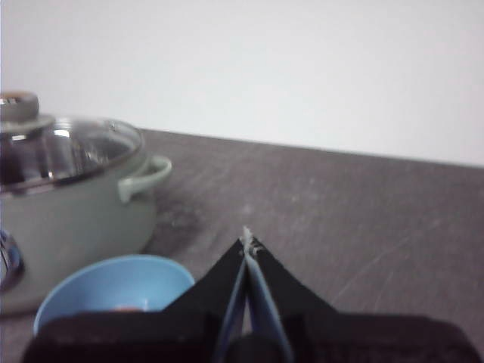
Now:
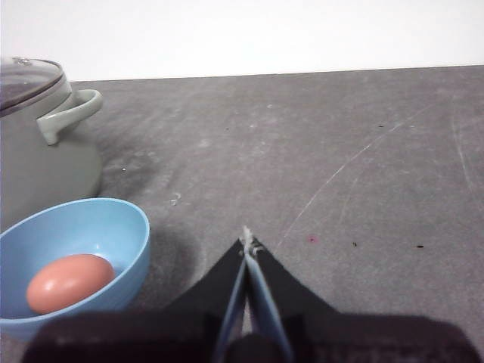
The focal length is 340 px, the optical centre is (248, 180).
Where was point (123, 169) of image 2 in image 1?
[171, 224]
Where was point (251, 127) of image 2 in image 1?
[293, 200]
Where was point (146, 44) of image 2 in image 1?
[206, 106]
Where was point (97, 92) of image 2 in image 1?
[168, 162]
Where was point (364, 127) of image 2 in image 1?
[402, 219]
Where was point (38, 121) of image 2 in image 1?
[119, 185]
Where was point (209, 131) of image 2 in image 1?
[252, 198]
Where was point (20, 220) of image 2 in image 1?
[83, 266]
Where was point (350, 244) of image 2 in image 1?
hidden
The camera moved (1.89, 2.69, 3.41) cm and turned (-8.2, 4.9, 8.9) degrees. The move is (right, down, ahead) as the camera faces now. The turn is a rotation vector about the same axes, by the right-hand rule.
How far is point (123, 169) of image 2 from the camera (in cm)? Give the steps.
Same point in image 1: (171, 224)
Lens distortion: small
With the camera's turn undone = (171, 224) rotated by (8.2, -4.9, -8.9) degrees = (145, 189)
Shift in x = 145 - 123 = 22 px
Pixels from centre = 145 - 248 = -103 px
Depth = (focal length * move right - pixels from centre * move ahead) / shift = (340 * 1.89 - (-103) * 3.41) / 22 = (642.6 - (-351.23)) / 22 = 993.83 / 22 = 45.2 cm
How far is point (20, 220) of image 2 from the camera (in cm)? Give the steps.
Same point in image 1: (83, 266)
Lens distortion: small
With the camera's turn undone = (83, 266) rotated by (8.2, -4.9, -8.9) degrees = (63, 245)
Shift in x = 63 - 20 = 43 px
Pixels from centre = 63 - 248 = -185 px
Depth = (focal length * move right - pixels from centre * move ahead) / shift = (340 * 1.89 - (-185) * 3.41) / 43 = (642.6 - (-630.85)) / 43 = 1273.45 / 43 = 29.6 cm
